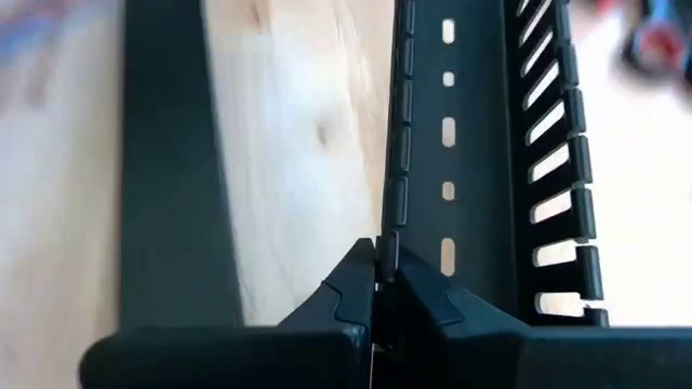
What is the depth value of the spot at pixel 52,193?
0.177 metres
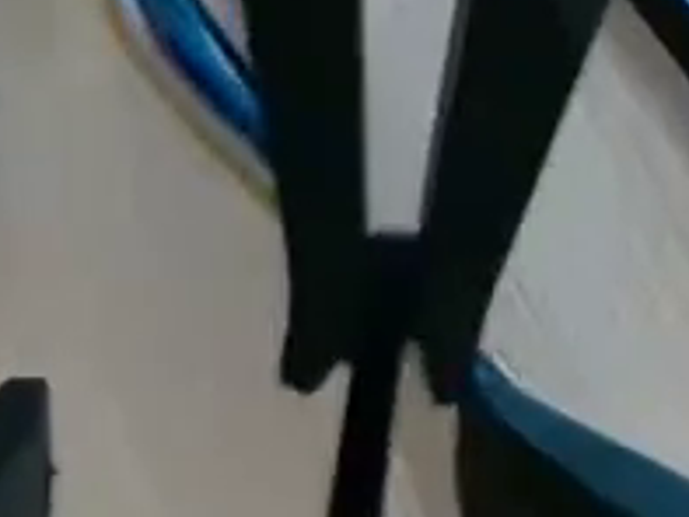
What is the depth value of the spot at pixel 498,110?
0.106 metres
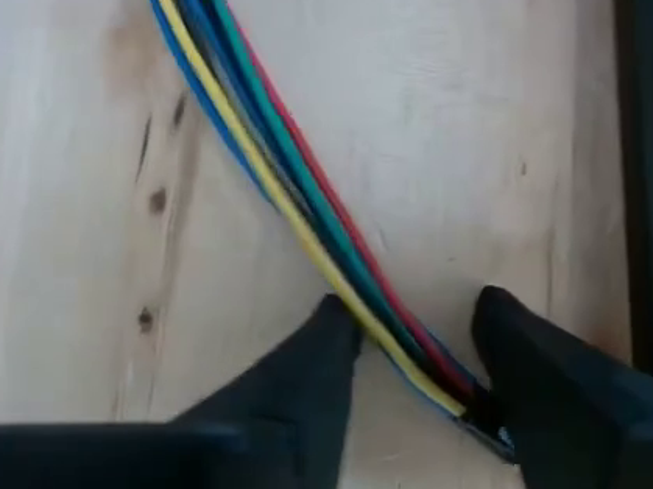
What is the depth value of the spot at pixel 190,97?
0.102 metres
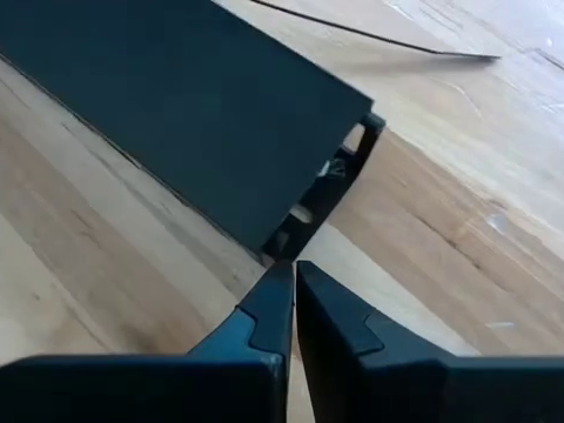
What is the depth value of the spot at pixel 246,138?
0.151 metres
